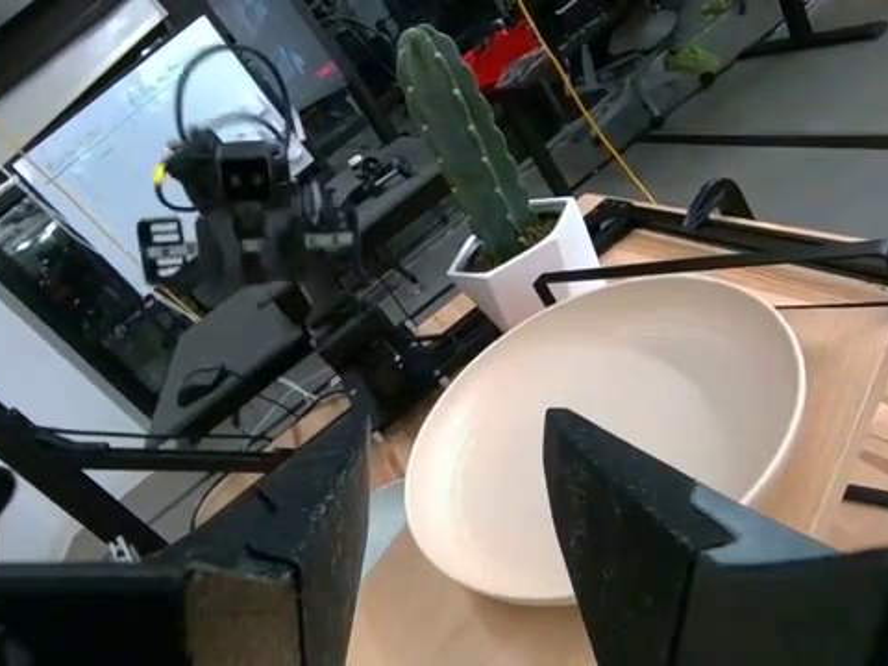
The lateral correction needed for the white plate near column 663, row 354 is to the right.
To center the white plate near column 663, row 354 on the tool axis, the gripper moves 119 millimetres right and 58 millimetres down.
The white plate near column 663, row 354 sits 297 millimetres from the camera.
